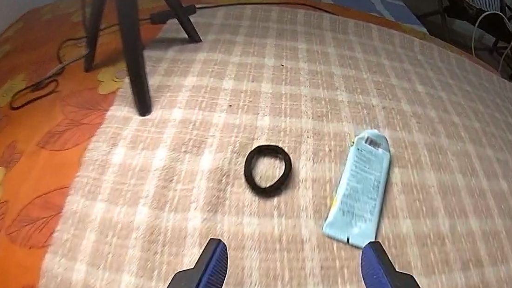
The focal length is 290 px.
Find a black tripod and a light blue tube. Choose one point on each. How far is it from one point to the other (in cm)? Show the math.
Black tripod: at (128, 10), depth: about 18.5 cm
Light blue tube: at (360, 194), depth: about 21.2 cm
Difference in the image plane: about 24.3 cm
Depth difference = 21.2 - 18.5 = 2.7 cm
Total distance = sqrt(difference in the image plane^2 + depth difference^2) = sqrt(24.3^2 + 2.7^2) = 24.4 cm
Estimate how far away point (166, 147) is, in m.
0.214
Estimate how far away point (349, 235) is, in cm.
19.5
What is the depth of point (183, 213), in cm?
18.6
